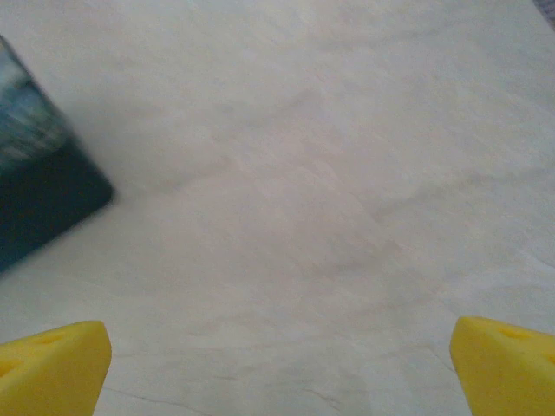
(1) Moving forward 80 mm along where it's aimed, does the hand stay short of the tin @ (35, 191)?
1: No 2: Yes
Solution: 2
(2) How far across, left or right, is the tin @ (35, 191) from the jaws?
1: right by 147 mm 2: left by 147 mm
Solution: 2
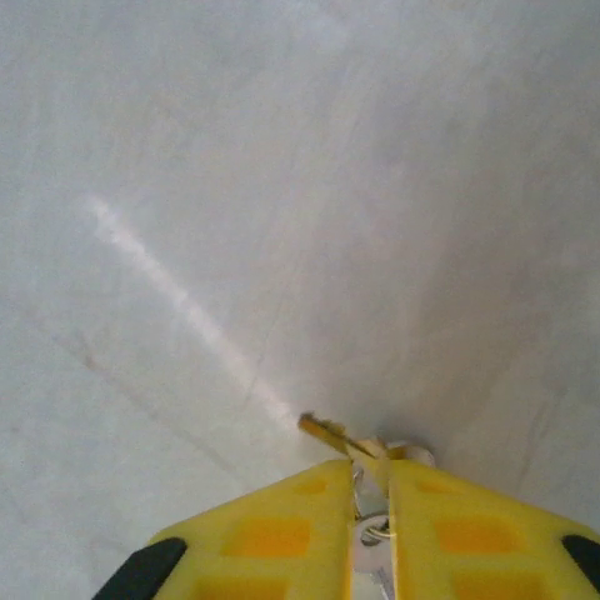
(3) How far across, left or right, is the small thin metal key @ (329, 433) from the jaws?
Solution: Left by 8 mm
